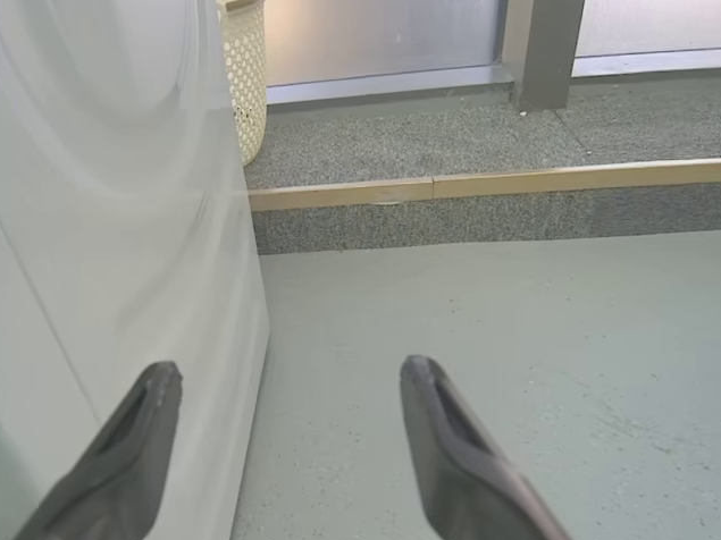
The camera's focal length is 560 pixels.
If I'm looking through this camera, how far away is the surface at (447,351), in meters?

0.733 m from the camera.

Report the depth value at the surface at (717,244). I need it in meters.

Depth: 0.899 m.

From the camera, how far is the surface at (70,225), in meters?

About 0.248 m from the camera.

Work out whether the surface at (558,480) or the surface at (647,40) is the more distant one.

the surface at (647,40)

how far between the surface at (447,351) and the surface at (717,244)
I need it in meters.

Approximately 0.474 m.

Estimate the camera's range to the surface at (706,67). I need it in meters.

It's roughly 1.074 m from the lens.

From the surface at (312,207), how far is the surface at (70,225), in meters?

Just about 0.643 m.

